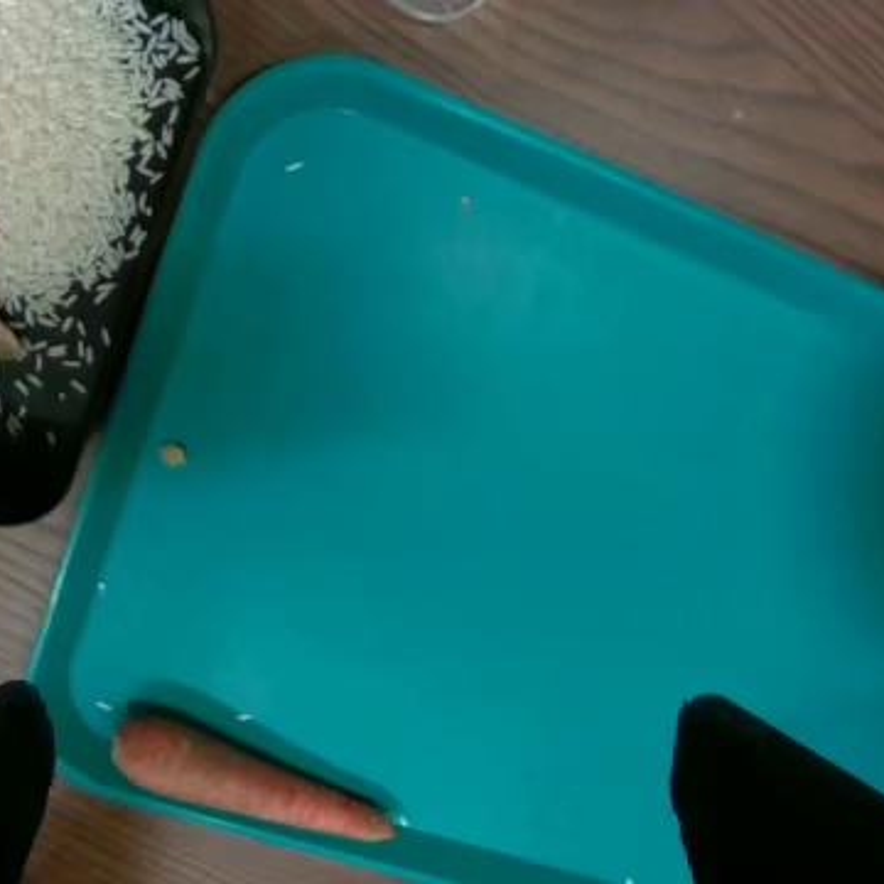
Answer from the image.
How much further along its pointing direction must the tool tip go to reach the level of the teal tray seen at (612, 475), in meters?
0.210 m
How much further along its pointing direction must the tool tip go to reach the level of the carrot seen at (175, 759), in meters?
0.156 m
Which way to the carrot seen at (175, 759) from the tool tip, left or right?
Left
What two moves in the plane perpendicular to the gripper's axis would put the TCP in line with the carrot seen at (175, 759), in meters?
Left by 0.075 m, down by 0.177 m
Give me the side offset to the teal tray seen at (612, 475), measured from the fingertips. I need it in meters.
Right by 0.098 m
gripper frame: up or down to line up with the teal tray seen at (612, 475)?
Down
